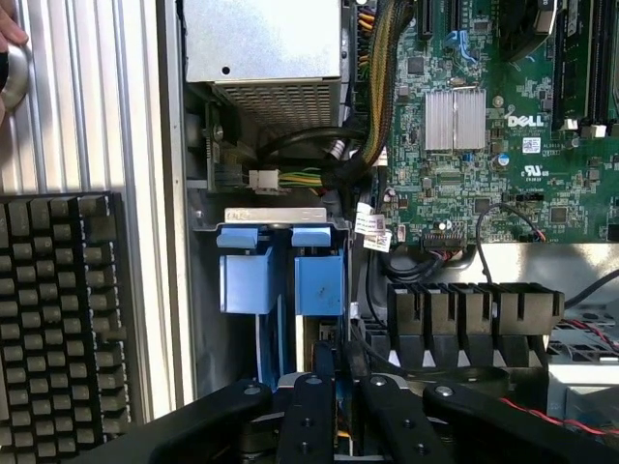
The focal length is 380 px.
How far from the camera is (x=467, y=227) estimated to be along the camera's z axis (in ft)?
0.97

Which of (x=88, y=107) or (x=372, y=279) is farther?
(x=88, y=107)

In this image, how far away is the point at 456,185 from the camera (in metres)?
0.29

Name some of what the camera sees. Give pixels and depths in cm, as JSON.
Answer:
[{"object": "green motherboard", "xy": [502, 126], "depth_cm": 28.8}, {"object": "black keyboard", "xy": [63, 318], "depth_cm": 31.3}, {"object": "grey metal bracket", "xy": [276, 215], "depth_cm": 16.7}, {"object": "silver heat sink", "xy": [456, 118], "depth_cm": 28.2}, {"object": "disk", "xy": [318, 286], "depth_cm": 16.9}]

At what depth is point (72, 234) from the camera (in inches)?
12.04

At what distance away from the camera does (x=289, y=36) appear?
14.9 cm

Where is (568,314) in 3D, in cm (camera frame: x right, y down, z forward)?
(21.2, 6.4, 30.9)

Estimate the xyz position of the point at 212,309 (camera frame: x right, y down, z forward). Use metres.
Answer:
(-0.048, 0.036, 0.188)

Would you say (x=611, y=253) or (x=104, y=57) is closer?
(x=611, y=253)

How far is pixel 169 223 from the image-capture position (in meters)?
0.16

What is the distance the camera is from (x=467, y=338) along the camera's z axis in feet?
0.75

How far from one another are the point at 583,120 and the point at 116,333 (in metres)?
0.40

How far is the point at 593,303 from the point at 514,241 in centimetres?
8.9

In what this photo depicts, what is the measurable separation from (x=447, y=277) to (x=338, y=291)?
6.87 inches

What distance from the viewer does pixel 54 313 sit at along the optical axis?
31.3 centimetres

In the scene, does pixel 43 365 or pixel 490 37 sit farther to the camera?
pixel 43 365

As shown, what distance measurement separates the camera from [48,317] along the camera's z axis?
0.31m

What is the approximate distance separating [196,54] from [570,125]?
0.26 m
